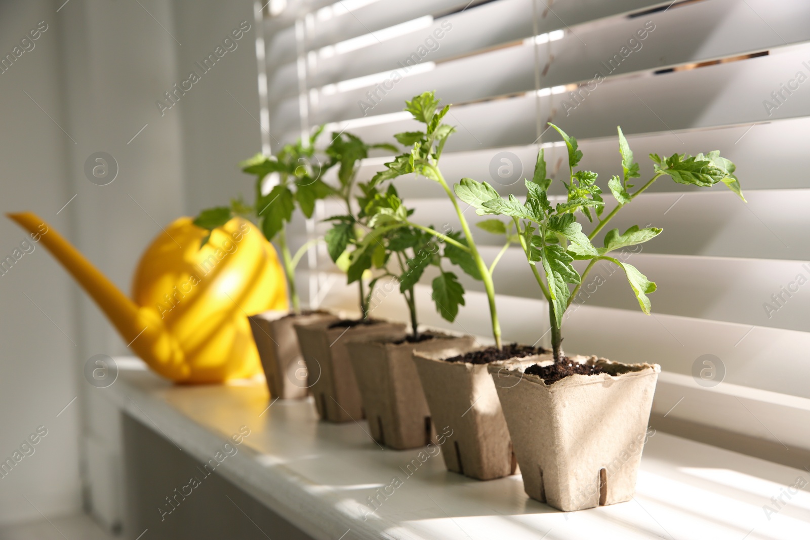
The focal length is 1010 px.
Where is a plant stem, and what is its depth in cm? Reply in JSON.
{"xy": [476, 257], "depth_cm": 61.1}
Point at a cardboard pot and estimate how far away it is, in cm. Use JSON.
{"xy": [578, 430], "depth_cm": 53.5}
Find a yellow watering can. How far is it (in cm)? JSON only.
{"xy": [186, 297], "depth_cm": 83.6}
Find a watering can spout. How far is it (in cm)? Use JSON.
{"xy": [114, 303], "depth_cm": 83.8}
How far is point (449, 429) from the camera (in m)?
0.609
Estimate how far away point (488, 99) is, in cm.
73.6
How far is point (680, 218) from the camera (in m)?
0.620
